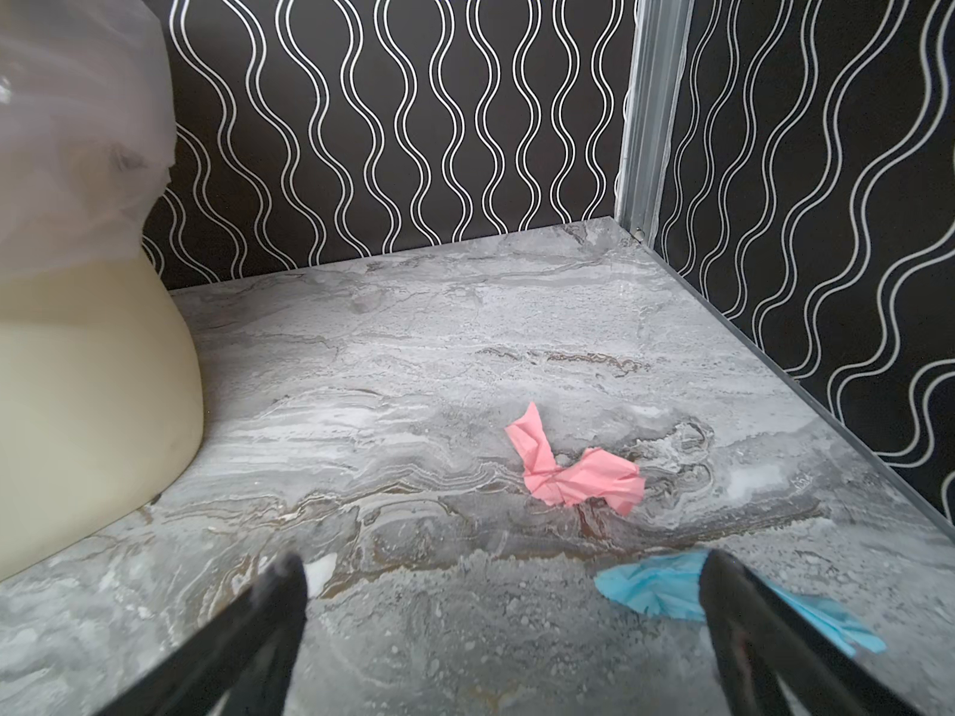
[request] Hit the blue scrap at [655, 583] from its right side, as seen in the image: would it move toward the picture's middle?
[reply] yes
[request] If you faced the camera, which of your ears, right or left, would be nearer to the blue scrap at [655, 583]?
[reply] left
